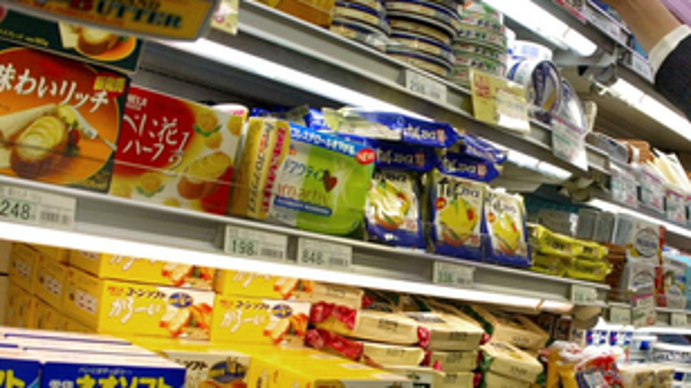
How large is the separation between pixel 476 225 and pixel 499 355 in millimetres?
409

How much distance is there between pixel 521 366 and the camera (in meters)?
2.32

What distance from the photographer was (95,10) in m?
0.55

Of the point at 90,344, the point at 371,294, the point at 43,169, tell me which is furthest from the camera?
the point at 371,294

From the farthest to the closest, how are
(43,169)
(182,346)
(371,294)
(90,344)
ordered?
(371,294) → (182,346) → (90,344) → (43,169)

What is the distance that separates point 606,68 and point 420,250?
87 cm

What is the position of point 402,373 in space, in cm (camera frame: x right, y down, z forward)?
(12, 38, 192)

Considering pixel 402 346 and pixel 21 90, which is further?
pixel 402 346

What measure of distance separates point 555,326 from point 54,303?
5.06ft

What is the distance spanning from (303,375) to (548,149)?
40.6 inches

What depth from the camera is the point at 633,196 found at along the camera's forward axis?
113 inches

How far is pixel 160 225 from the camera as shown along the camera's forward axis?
142 cm

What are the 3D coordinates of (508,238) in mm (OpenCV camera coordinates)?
(394, 108, 2187)

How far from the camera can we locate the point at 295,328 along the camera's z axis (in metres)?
2.19

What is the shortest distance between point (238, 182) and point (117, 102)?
25 centimetres

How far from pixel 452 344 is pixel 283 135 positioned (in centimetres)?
77

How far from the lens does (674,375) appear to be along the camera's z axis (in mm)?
3238

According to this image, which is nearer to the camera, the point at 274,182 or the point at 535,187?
the point at 274,182

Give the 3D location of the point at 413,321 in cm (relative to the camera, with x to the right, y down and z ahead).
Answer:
(16, 31, 218)

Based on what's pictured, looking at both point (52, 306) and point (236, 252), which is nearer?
point (236, 252)

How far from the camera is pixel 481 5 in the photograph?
7.33 ft

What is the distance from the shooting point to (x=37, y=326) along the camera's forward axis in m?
2.06

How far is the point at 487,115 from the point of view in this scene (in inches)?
82.2
